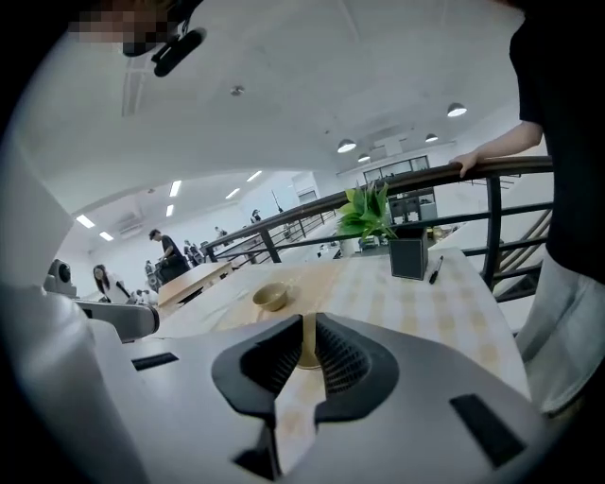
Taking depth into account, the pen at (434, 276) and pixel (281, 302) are 42.4 centimetres apart.
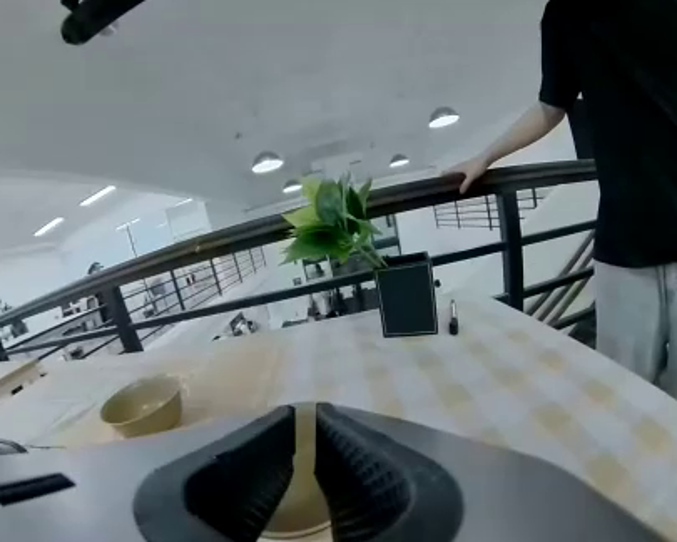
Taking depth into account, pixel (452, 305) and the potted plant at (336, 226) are 27.6 centimetres apart.
